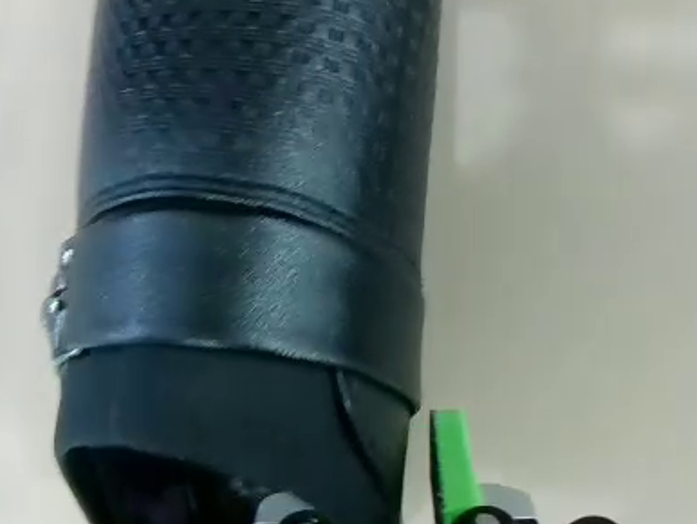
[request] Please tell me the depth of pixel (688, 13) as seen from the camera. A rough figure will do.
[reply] Approx. 15 centimetres
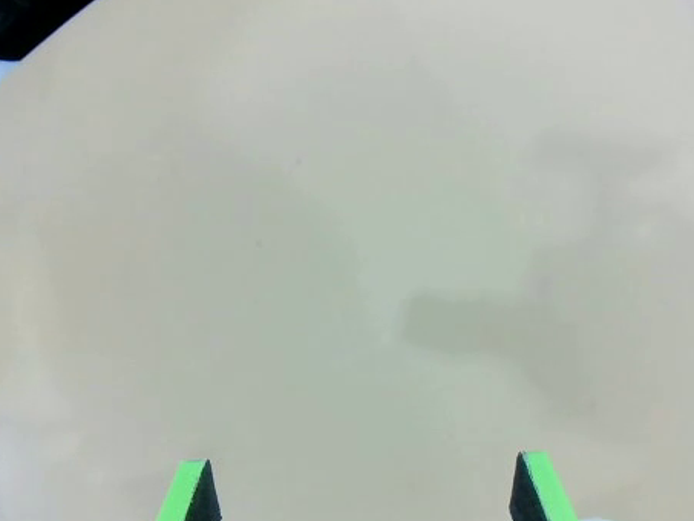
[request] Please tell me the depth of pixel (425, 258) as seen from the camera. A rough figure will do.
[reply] Approx. 35 centimetres
